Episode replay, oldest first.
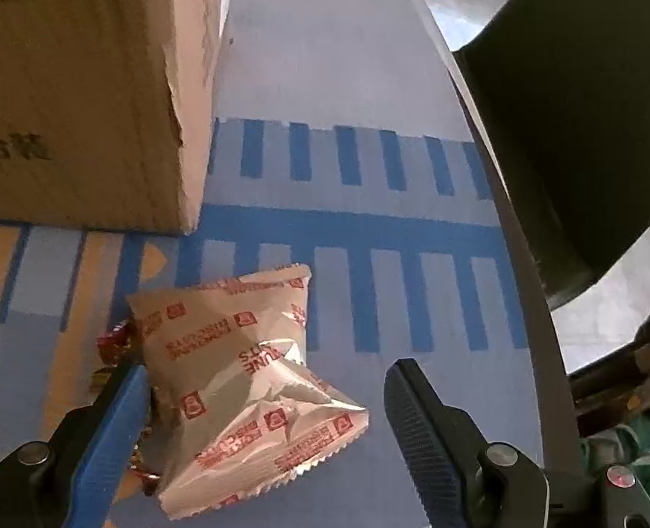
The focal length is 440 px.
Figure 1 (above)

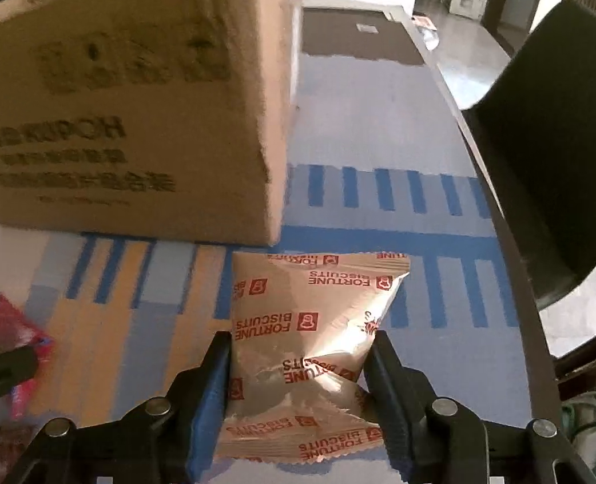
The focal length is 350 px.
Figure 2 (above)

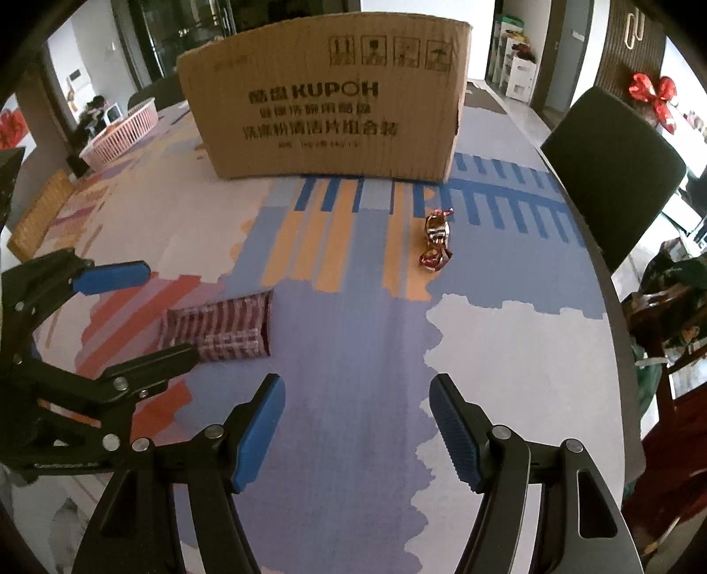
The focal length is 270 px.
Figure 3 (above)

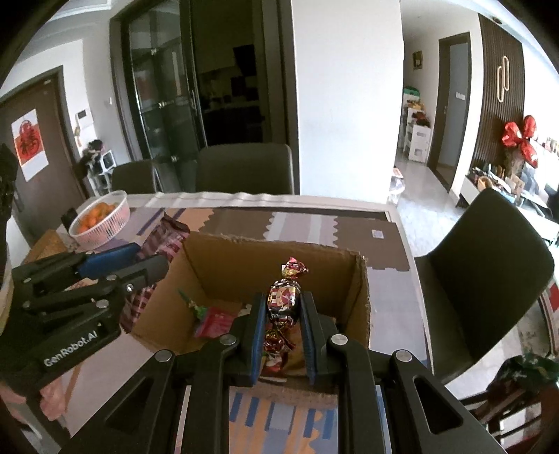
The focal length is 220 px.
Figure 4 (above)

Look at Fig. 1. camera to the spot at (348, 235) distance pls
about 189 millimetres

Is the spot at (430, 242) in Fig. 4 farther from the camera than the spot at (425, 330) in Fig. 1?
yes

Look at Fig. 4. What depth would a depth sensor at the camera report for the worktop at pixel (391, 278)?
about 360 millimetres

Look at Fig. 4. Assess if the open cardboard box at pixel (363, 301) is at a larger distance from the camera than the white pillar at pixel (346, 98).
no

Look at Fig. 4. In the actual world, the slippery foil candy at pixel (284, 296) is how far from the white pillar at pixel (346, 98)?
about 1221 millimetres

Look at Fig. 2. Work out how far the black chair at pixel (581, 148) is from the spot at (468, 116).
about 289 millimetres

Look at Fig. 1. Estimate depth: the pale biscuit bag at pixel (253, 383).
about 114 millimetres

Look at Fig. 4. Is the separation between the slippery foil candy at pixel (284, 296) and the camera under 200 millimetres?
yes

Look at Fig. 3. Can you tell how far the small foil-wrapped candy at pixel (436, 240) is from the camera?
about 174 millimetres

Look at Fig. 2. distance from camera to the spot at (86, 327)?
about 170 millimetres

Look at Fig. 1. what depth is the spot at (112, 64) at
about 92 millimetres

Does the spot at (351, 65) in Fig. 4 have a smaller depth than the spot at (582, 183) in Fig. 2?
no

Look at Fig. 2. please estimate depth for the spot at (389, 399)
about 80 millimetres

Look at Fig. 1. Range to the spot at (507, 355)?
about 176 millimetres

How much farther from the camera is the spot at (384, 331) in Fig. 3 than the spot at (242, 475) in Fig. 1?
49 millimetres

